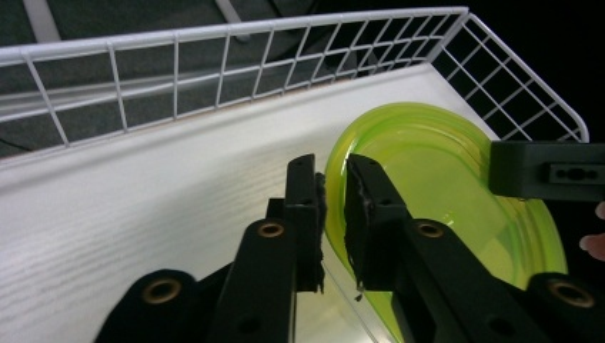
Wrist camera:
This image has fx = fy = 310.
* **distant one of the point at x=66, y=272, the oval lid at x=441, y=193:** the oval lid at x=441, y=193
